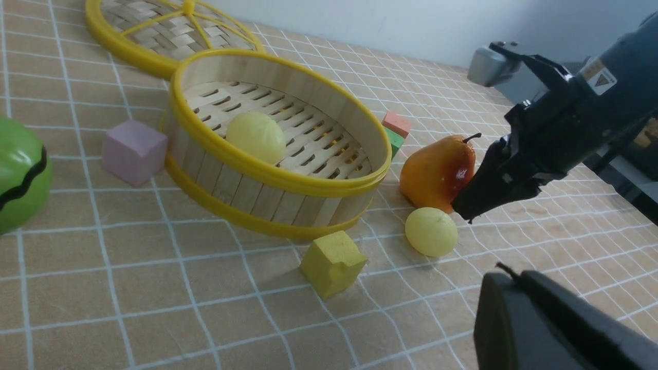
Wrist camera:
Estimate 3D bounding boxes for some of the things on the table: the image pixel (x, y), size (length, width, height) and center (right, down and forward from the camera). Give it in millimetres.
yellow cube: [332, 263], [39, 33, 32], [2, 67, 376] mm

